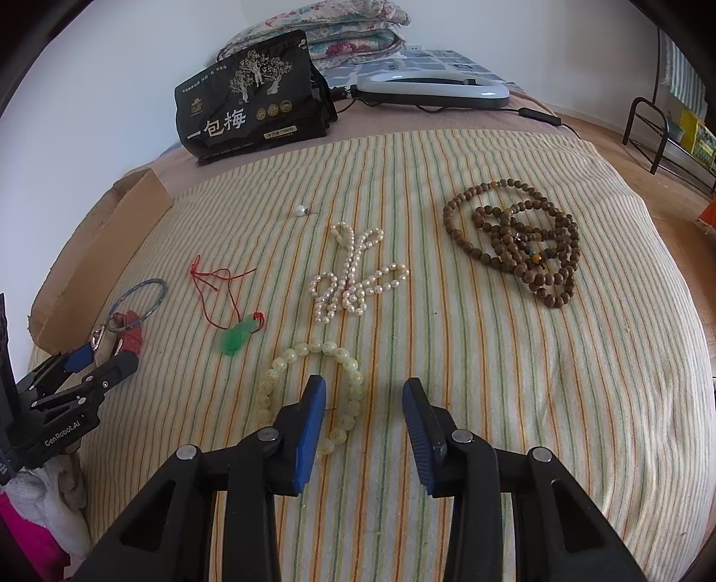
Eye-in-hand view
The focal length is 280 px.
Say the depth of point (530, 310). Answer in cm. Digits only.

13.2

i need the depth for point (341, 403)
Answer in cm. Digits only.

12.8

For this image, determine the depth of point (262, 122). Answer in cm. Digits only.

27.9

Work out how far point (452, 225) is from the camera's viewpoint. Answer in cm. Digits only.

16.6

